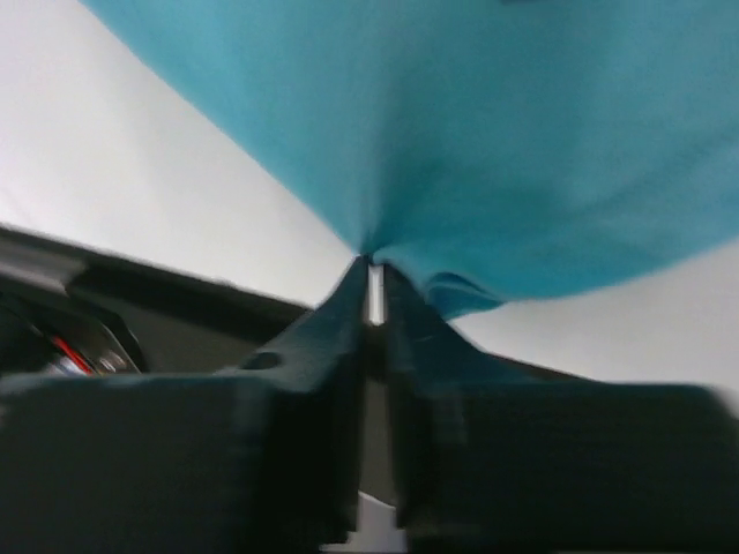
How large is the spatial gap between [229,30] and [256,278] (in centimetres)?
8.7

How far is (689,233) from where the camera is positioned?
118mm

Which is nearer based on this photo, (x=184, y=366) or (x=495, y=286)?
(x=495, y=286)

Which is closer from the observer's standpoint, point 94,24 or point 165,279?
point 94,24

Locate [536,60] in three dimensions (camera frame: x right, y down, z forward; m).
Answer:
(0.039, -0.054, 0.110)

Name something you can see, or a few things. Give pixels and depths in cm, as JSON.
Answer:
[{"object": "cloth", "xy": [462, 139], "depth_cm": 12.8}]

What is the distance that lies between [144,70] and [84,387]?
0.143 meters

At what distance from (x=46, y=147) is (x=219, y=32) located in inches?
4.10

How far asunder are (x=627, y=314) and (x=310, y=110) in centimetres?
11.5

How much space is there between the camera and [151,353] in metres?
0.227

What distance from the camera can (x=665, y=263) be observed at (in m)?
0.125

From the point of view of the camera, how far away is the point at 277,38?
5.27 inches

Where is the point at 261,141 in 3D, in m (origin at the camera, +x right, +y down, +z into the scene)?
(-0.042, -0.047, 0.153)

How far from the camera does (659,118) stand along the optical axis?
0.348 feet

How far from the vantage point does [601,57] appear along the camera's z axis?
10.4 centimetres

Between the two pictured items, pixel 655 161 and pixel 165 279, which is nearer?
pixel 655 161

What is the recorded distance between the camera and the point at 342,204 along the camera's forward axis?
149 mm

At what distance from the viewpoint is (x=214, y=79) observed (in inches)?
5.85
